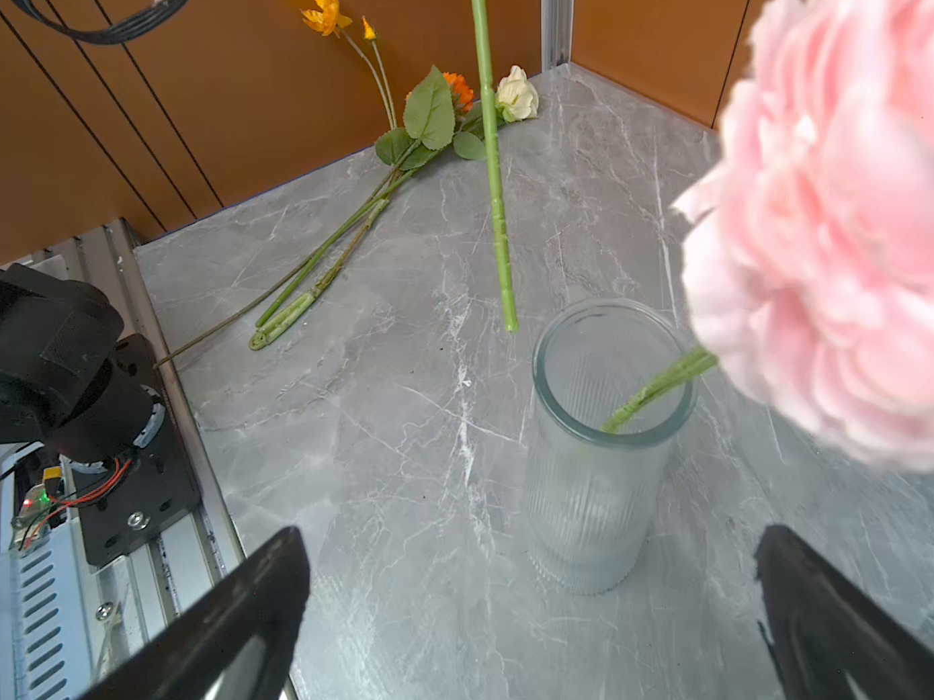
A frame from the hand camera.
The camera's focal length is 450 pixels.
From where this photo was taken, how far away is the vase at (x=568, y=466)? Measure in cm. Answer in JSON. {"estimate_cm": 19.2}
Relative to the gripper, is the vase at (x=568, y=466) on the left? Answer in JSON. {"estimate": false}
